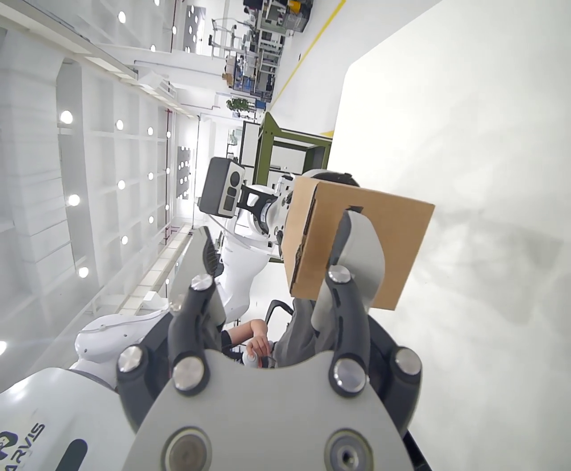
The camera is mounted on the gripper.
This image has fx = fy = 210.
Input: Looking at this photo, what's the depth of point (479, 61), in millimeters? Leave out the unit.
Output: 224
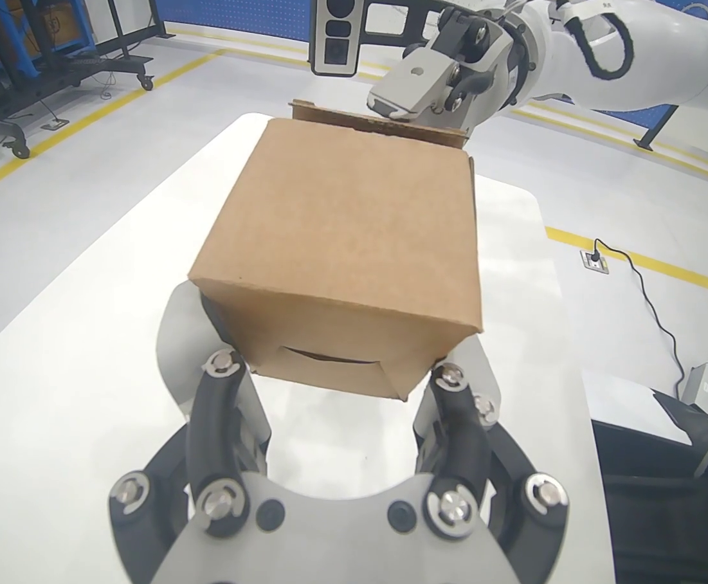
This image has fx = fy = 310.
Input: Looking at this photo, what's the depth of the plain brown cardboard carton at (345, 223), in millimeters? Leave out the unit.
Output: 97
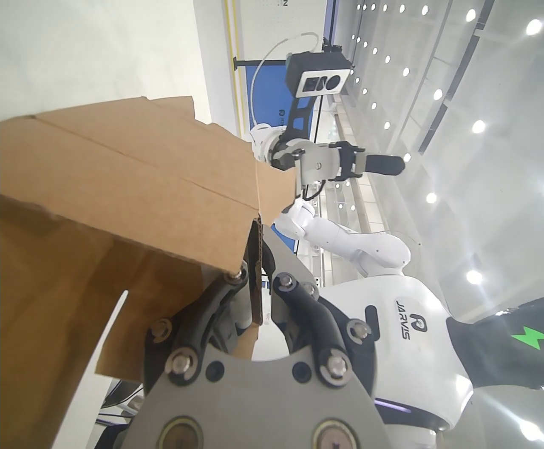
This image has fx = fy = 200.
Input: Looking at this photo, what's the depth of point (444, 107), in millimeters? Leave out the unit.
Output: 3981
